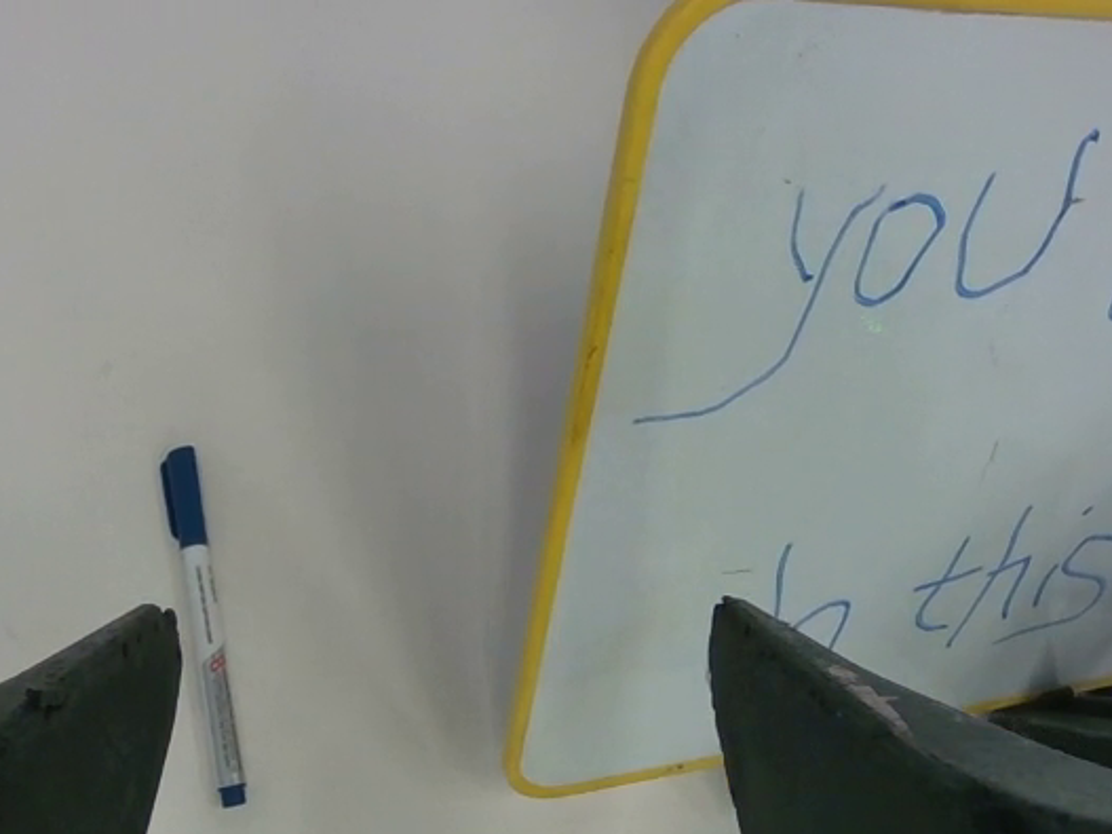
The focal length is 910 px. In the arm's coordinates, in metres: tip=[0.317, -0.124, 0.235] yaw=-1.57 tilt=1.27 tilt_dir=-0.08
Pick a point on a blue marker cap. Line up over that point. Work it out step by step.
Blue marker cap: at (180, 480)
Going straight down, the gripper lands at: (304, 763)
Offset right in the image ≈ -0.056 m
Offset up in the image ≈ 0.109 m
Image right, in the arm's axes = (cos(yaw), sin(yaw)) = (cos(-1.57), sin(-1.57)) = (0.001, -1.000)
Image up, in the arm's axes = (-sin(yaw), cos(yaw)) = (1.000, 0.001)
Move = offset right × image right + offset up × image up = -0.056 × (0.001, -1.000) + 0.109 × (1.000, 0.001) = (0.109, 0.056) m
New position = tip + move = (0.317, -0.124) + (0.109, 0.056) = (0.426, -0.068) m
Distance to move = √(0.109² + 0.056²) = 0.123 m
Lined up to begin with (within 0.02 m)? 0.123 ≥ 0.02, so no
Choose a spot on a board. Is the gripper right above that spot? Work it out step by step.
Board: at (950, 406)
Going straight down, the gripper lands at: (304, 763)
Offset right in the image ≈ 0.175 m
Offset up in the image ≈ 0.092 m
Image right, in the arm's axes = (cos(yaw), sin(yaw)) = (cos(-1.57), sin(-1.57)) = (0.001, -1.000)
Image up, in the arm's axes = (-sin(yaw), cos(yaw)) = (1.000, 0.001)
Move = offset right × image right + offset up × image up = 0.175 × (0.001, -1.000) + 0.092 × (1.000, 0.001) = (0.092, -0.175) m
New position = tip + move = (0.317, -0.124) + (0.092, -0.175) = (0.409, -0.299) m
Distance to move = √(0.092² + (-0.175)²) = 0.198 m
Lined up (within 0.02 m)? 0.198 ≥ 0.02, so no
